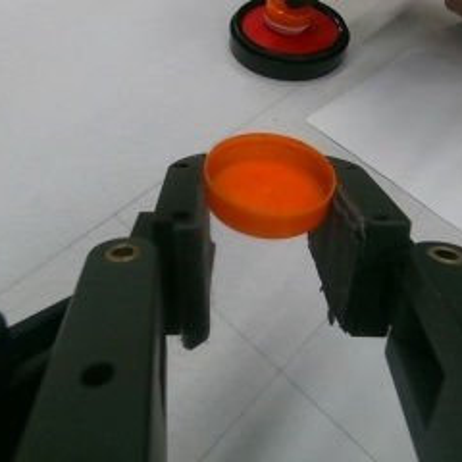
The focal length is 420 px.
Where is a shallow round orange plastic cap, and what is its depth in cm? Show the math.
Location: (268, 174)
Edges: (206, 185), (333, 185)
Span in the image = 333 − 206 = 127 px
Actual span ≈ 3.2 cm
Depth = focal length × actual span ÷ span in the image = 420 × 3.2 ÷ 127 = 10.6 cm
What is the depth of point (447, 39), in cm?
26.0
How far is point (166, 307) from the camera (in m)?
0.087
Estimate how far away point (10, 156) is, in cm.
18.9
